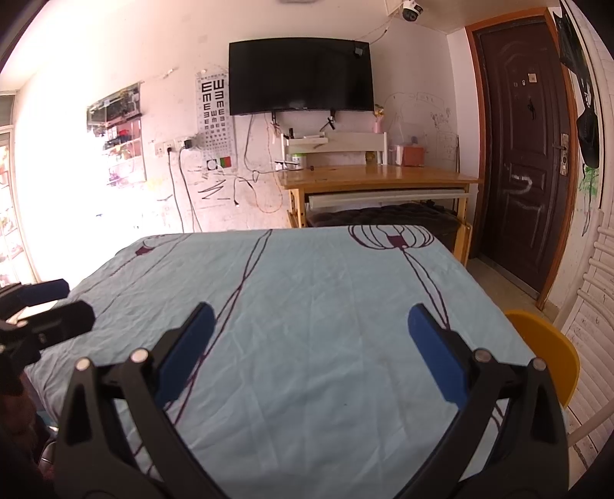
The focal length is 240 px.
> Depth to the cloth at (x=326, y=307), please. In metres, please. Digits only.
0.21
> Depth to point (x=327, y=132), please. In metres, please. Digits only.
1.47
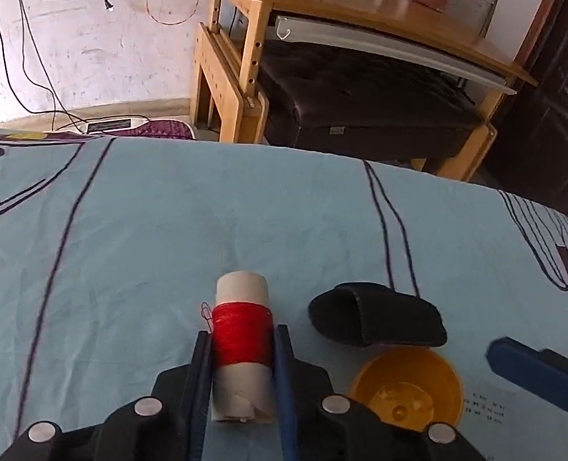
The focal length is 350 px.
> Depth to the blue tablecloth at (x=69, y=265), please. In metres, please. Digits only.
0.13
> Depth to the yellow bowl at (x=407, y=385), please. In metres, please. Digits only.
0.11
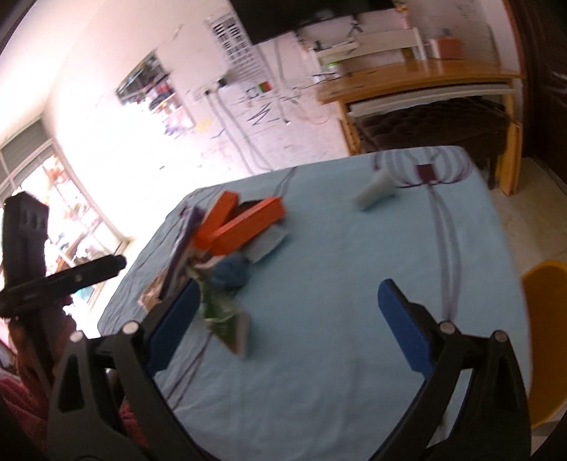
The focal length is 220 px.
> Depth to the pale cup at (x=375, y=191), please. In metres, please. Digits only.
0.22
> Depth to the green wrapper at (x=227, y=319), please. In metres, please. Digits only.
0.16
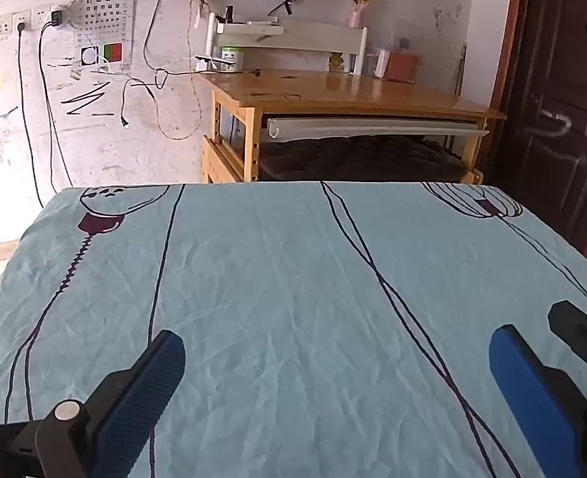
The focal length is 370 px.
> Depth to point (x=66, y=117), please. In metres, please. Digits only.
1.23
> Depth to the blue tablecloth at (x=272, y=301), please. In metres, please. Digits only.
0.25
